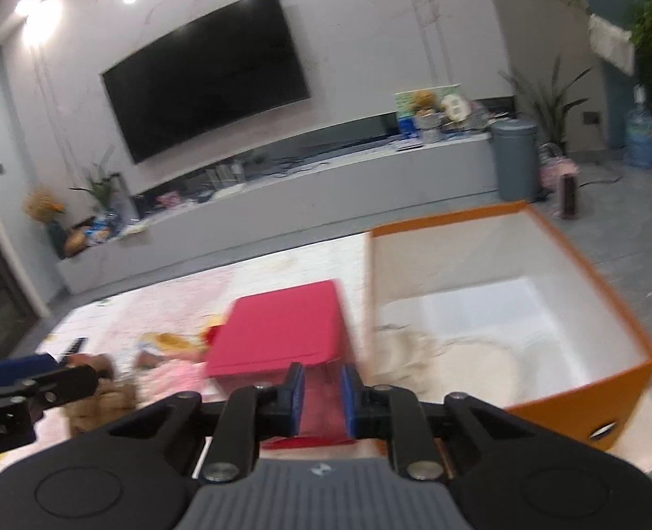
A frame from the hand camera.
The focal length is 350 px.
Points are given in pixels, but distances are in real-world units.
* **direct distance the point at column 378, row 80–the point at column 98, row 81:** 1.76 m
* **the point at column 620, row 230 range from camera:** 1.07 m
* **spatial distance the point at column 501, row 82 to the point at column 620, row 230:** 1.06 m
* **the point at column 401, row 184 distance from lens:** 1.72 m
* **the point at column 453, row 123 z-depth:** 1.66 m
